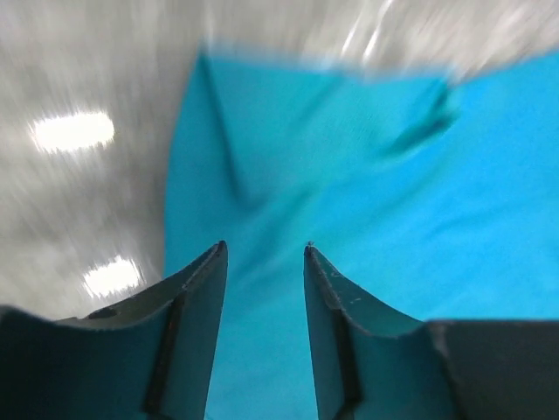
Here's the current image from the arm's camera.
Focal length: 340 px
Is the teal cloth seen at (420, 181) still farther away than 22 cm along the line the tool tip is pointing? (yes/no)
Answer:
No.
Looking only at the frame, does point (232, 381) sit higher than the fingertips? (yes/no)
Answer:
No.
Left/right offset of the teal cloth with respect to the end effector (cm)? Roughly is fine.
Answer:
10 cm to the right.
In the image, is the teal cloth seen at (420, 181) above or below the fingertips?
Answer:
Above.
